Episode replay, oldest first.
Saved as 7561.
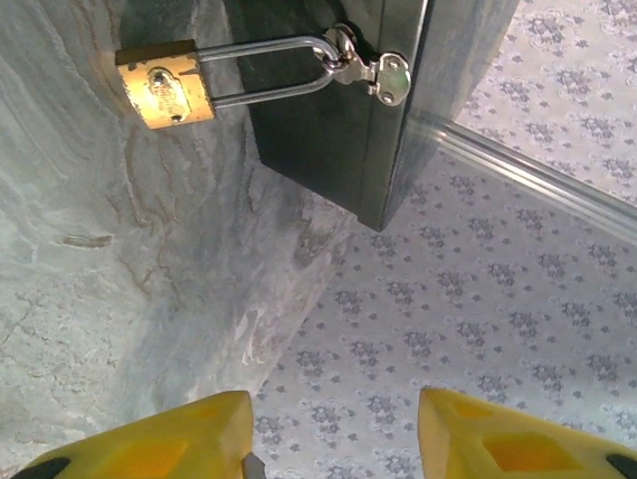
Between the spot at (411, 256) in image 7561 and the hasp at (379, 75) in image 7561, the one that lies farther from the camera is the spot at (411, 256) in image 7561.
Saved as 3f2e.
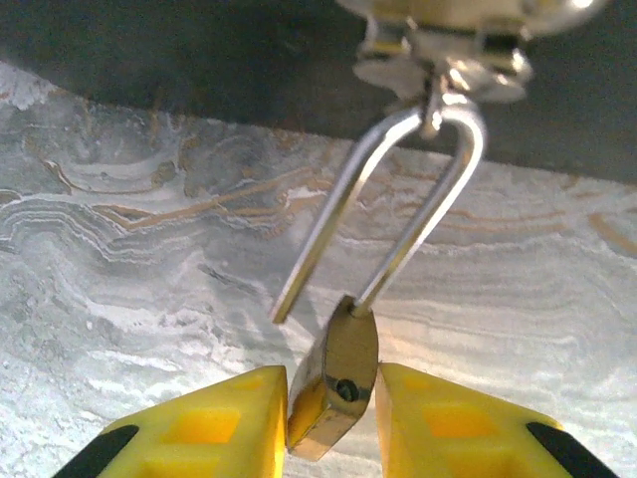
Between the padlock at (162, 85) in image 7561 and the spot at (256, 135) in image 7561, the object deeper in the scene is the spot at (256, 135) in image 7561.
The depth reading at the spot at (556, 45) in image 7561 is 56.8 cm.
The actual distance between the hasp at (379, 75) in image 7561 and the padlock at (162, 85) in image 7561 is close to 7.3 cm.
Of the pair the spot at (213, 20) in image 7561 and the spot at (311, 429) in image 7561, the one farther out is the spot at (311, 429) in image 7561.
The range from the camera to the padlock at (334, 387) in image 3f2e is 7.8 cm.
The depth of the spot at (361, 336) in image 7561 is 70.3 cm.
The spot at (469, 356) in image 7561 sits 68.1 cm from the camera.
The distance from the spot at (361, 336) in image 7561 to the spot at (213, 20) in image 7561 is 59.0 cm.
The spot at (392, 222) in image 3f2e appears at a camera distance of 11.0 cm.
